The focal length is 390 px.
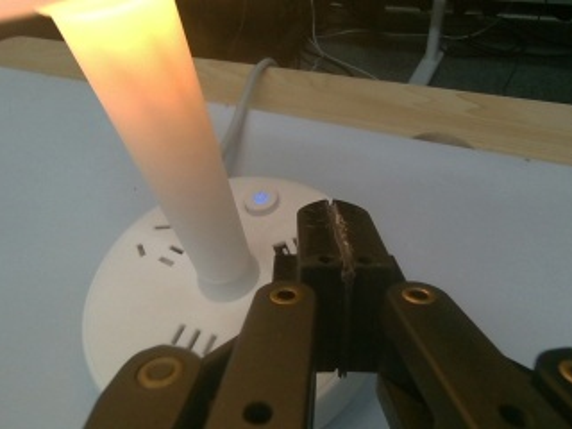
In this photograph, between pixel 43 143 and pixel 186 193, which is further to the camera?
pixel 43 143

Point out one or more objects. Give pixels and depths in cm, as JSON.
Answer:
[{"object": "small button", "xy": [260, 197], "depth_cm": 17.7}, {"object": "pale stem", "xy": [172, 152], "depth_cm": 9.5}]

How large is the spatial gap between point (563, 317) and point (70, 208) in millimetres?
260

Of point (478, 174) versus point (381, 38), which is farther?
point (381, 38)

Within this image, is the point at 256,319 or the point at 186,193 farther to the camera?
the point at 186,193

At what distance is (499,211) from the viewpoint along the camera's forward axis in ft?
0.646

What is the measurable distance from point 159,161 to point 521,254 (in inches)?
6.52

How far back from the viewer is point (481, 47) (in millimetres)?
1583

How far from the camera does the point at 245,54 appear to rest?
149.6 centimetres

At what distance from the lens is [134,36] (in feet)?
0.245

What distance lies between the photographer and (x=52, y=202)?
0.788 feet

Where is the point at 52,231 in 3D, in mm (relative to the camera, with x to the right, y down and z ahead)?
(-133, 10, 223)

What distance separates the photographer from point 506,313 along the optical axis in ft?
0.527

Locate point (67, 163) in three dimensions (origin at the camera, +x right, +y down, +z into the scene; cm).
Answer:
(-15.0, -3.5, 26.6)

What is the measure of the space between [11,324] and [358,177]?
191 millimetres

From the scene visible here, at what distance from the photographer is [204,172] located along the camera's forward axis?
10.4 centimetres

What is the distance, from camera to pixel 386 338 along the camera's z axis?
7.3cm

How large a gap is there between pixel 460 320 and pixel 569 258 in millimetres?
150
